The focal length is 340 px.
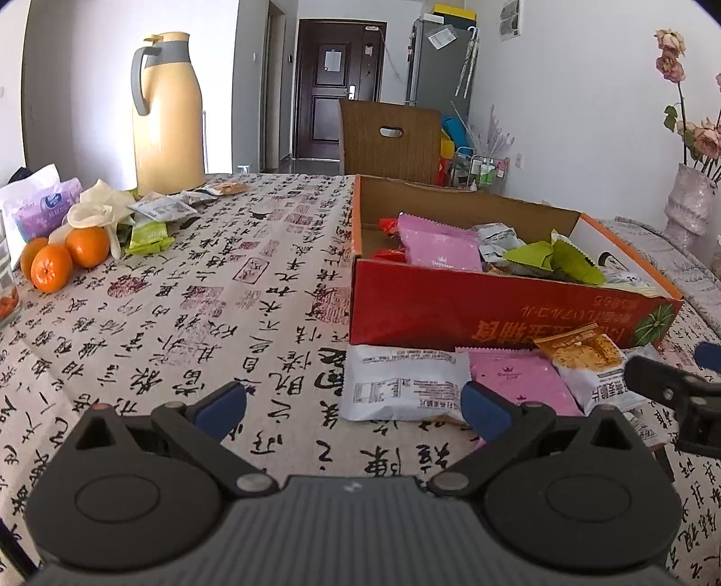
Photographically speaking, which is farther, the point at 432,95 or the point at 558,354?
the point at 432,95

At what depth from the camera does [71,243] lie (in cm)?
27.0

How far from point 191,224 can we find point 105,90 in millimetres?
3159

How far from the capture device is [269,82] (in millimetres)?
3187

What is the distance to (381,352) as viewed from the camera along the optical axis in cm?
22.2

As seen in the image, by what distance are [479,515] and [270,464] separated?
0.441 feet

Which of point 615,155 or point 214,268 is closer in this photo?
point 214,268

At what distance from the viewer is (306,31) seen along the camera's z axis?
345.7 cm

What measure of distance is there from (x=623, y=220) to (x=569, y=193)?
639 millimetres

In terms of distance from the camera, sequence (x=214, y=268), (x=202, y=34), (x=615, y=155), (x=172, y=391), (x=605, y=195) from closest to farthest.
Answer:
(x=172, y=391) → (x=214, y=268) → (x=615, y=155) → (x=605, y=195) → (x=202, y=34)

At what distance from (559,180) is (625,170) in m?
0.475

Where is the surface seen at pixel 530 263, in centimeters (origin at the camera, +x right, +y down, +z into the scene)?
(17.7, -3.8, 30.5)

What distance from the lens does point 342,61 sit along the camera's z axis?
12.211ft

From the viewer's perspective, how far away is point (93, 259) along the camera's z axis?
293 millimetres

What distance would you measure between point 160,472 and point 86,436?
33mm

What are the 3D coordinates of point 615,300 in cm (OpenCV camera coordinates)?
(20.5, -0.1, 20.6)

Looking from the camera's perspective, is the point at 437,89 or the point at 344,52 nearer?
the point at 437,89

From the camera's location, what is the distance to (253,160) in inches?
119.87

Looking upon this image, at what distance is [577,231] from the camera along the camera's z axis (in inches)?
15.73

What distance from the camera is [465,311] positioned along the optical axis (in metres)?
0.215

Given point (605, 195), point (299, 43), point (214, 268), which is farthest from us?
point (299, 43)

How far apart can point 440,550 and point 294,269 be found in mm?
303

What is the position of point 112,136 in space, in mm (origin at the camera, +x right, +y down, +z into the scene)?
(-2239, -1526, 2238)
